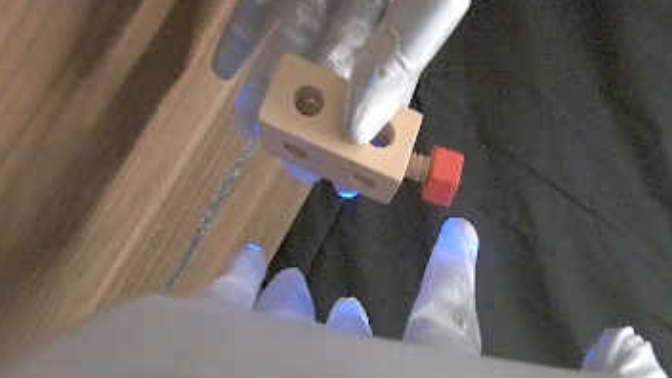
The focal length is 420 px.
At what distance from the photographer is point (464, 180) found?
66.5 cm

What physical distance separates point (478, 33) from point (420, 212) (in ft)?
0.98

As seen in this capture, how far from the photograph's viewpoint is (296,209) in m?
0.64

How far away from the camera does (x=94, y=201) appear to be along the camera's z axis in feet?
0.87

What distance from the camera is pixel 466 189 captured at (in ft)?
2.17

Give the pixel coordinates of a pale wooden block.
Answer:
(333, 128)

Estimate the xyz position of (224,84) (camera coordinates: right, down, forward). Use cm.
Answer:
(-7.6, -6.5, 33.2)

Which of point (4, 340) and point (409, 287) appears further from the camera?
point (409, 287)

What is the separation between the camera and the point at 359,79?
7.15 inches

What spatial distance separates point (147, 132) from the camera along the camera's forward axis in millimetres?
279

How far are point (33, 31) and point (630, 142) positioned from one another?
30.04 inches

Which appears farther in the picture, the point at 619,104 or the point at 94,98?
the point at 619,104

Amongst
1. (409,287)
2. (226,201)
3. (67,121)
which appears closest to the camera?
(67,121)

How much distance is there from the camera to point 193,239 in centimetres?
39.5

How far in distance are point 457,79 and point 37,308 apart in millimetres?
619

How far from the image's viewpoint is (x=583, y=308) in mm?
605

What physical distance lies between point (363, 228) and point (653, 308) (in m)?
0.48

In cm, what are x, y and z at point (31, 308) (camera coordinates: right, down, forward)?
(-16.7, 6.4, 25.6)

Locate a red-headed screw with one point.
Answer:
[441, 174]
